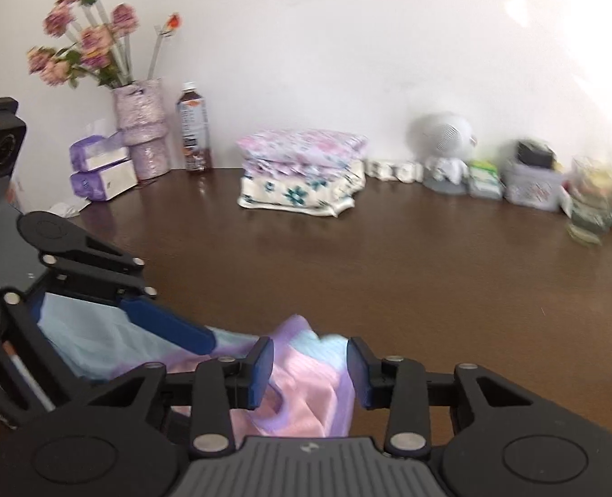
> Is point (428, 115) more in the foreground than point (152, 84)?
yes
> Does point (72, 242) sit beyond the 30 centimetres mark from the camera?
no
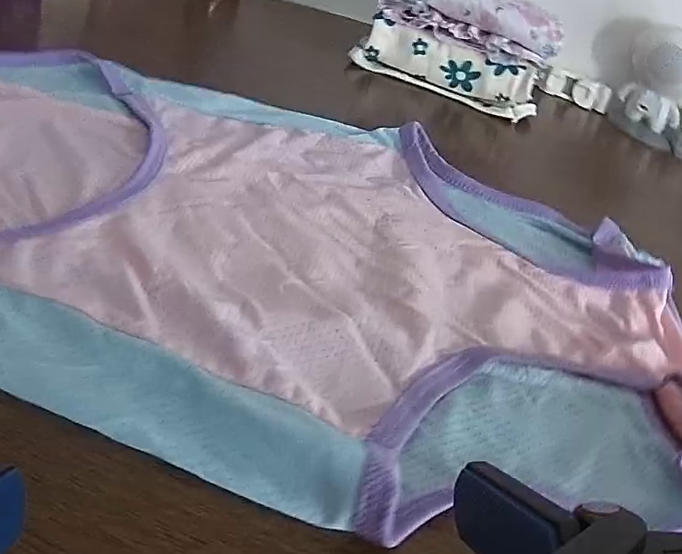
> Is point (593, 55) more in the foreground than point (670, 485)?
no
> Does point (112, 328) sit beyond the 40 centimetres mark from the camera?
no
